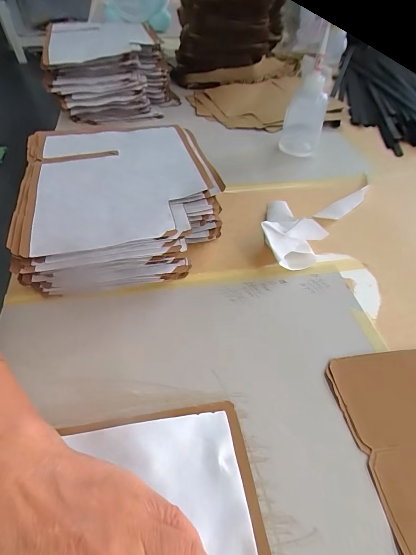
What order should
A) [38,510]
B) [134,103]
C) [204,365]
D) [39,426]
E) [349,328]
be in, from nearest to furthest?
[38,510], [39,426], [204,365], [349,328], [134,103]

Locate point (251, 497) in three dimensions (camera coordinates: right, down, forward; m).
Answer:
(0.031, 0.156, 0.215)

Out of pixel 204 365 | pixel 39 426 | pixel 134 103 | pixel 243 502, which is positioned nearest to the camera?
pixel 39 426

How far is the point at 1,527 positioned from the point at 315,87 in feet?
1.906

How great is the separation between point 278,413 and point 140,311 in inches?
6.34

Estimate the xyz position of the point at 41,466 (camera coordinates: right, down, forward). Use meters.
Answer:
(-0.093, 0.106, 0.170)

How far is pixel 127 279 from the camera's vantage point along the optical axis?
1.035ft

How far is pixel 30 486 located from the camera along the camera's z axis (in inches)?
6.32

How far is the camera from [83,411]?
248 mm

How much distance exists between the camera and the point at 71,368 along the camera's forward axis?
0.889ft

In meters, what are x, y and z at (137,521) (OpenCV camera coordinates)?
(-0.039, 0.135, 0.168)

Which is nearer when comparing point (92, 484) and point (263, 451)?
point (92, 484)

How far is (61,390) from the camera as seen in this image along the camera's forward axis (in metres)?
0.258

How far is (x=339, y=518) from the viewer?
0.686 feet

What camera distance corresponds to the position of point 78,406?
0.819ft

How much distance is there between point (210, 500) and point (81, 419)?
0.116 m

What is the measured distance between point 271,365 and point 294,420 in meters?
0.050

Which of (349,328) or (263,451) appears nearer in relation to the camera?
(263,451)

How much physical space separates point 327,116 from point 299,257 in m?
0.390

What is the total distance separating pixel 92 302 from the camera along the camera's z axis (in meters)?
0.317

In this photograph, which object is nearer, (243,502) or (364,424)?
(243,502)

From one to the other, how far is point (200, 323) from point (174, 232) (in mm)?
95

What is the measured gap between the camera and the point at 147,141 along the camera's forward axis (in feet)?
1.335
